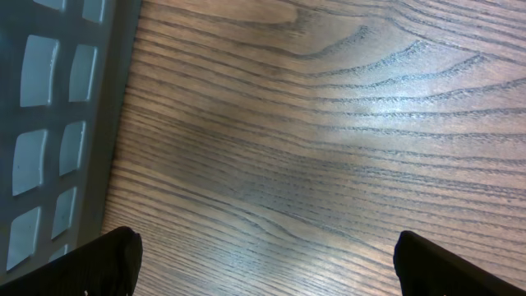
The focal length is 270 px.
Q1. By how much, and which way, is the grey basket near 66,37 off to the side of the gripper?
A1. Left: 0.077 m.

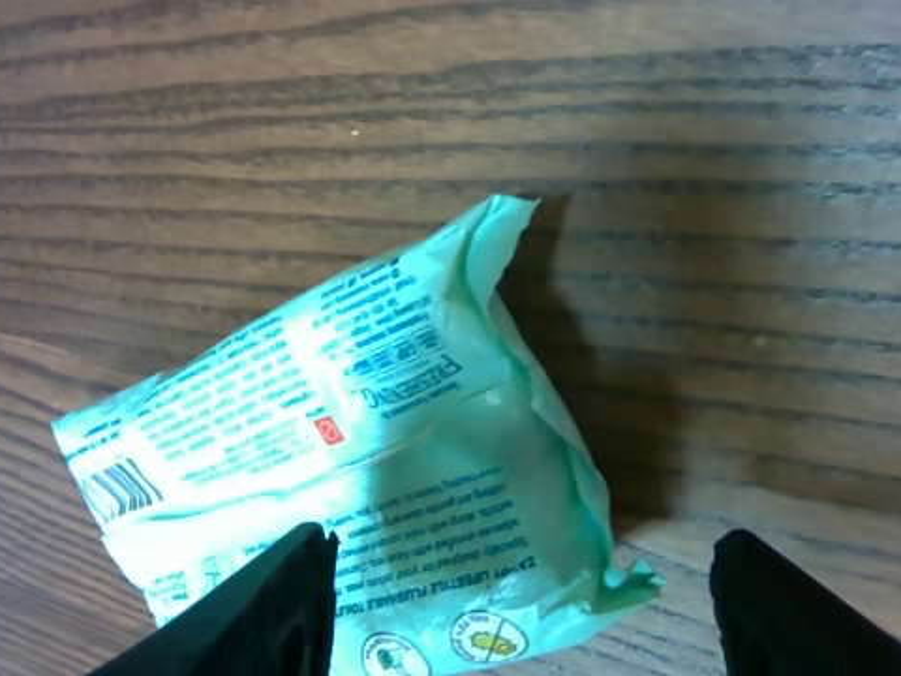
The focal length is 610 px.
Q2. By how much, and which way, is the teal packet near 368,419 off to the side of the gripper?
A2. Left: 0.028 m.

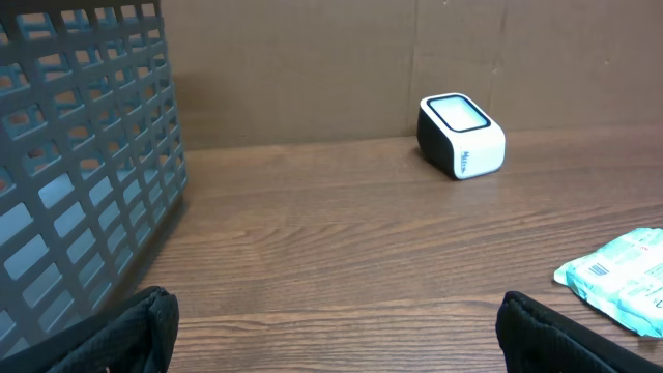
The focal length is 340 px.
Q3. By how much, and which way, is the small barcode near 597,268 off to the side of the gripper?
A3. Right: 0.235 m.

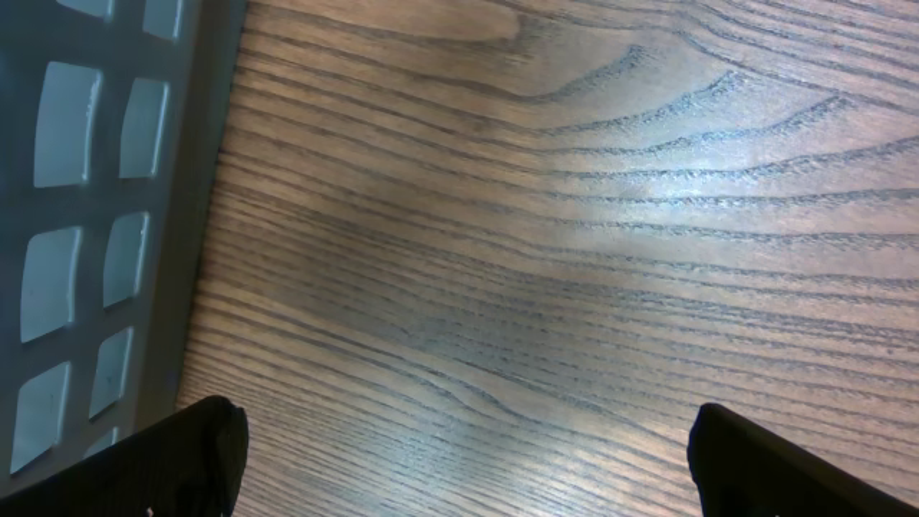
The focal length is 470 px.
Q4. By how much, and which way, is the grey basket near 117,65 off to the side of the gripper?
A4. Left: 0.077 m.

